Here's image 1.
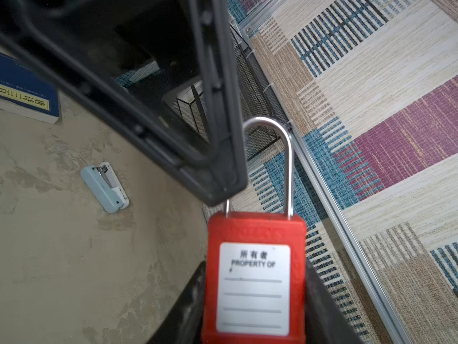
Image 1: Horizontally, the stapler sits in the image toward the left.
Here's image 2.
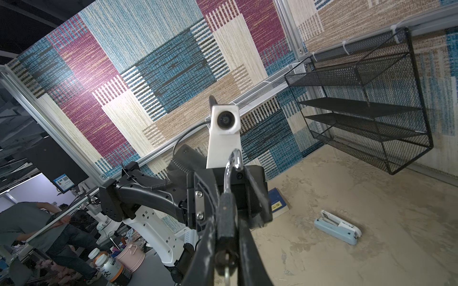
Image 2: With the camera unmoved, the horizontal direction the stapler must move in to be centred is left.
